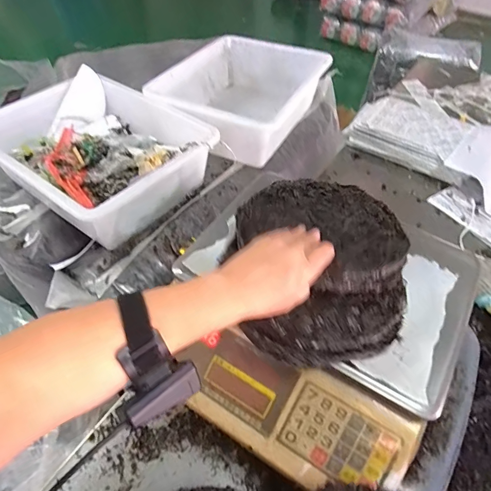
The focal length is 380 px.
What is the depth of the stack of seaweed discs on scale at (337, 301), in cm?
43.3
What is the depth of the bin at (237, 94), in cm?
83.7
